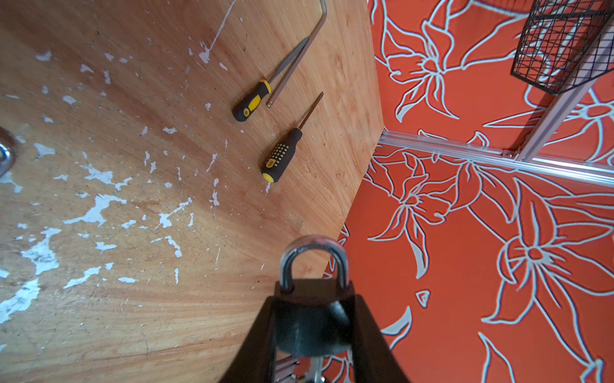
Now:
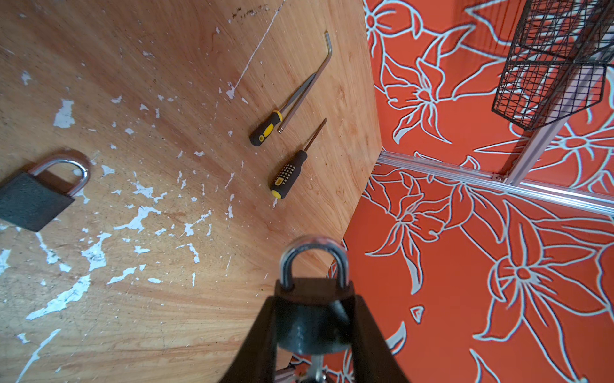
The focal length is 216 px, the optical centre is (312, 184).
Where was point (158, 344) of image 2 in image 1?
[140, 348]
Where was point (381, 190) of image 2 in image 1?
[383, 172]
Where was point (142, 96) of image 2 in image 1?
[82, 53]
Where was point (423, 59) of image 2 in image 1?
[430, 22]
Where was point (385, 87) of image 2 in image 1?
[386, 58]
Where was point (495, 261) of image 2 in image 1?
[505, 242]
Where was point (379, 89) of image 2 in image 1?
[380, 61]
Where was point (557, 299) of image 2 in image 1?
[571, 279]
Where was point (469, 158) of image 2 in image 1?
[478, 134]
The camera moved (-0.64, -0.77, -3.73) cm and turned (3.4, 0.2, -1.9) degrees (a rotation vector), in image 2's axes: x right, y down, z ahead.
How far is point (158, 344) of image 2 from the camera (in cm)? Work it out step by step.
Match in image 1: (140, 348)
Lens distortion: small, but non-square pixels can throw off triangulation
Estimated depth ≈ 25.7 cm
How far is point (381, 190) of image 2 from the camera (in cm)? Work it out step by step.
Match in image 1: (383, 172)
Lens distortion: small
With the camera's turn undone = (383, 172) rotated by (-3.4, -0.2, 1.9) degrees = (382, 187)
Parallax in y = 187 − 190 = -3 px, too small to triangulate
Estimated depth ≈ 81.3 cm
